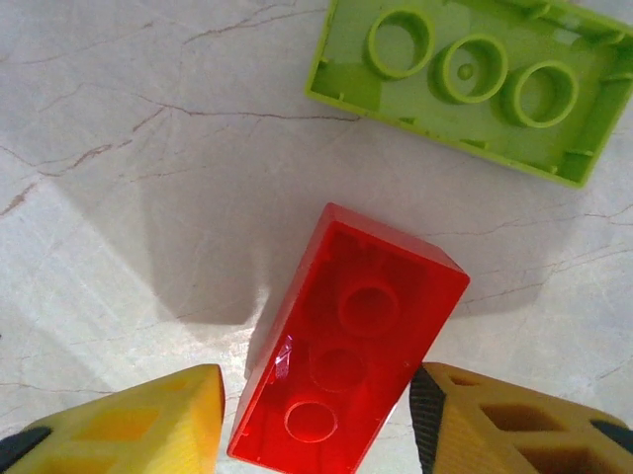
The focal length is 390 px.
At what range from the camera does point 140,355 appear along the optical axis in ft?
0.366

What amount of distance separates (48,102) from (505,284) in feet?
0.408

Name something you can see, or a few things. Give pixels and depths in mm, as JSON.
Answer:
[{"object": "lime lego", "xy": [460, 84], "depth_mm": 84}]

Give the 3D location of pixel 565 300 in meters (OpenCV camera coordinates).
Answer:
(0.071, 0.017, 0.107)

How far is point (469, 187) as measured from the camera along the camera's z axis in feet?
0.320

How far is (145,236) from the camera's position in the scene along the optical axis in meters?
0.101

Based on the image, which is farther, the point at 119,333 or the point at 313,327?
the point at 119,333

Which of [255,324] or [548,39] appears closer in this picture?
[548,39]

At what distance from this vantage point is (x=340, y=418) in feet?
0.304

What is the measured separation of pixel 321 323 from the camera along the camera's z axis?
0.085 meters

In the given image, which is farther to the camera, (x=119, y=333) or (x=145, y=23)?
(x=119, y=333)

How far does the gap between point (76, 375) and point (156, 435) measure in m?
0.071

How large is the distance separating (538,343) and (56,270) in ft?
0.446

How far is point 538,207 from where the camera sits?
0.099m

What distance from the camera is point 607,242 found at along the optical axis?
102 mm

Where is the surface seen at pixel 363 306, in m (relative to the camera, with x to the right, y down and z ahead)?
(0.011, 0.015, 0.084)

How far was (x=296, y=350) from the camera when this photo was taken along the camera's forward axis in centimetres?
8.8

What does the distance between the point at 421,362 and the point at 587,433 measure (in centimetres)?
3.3
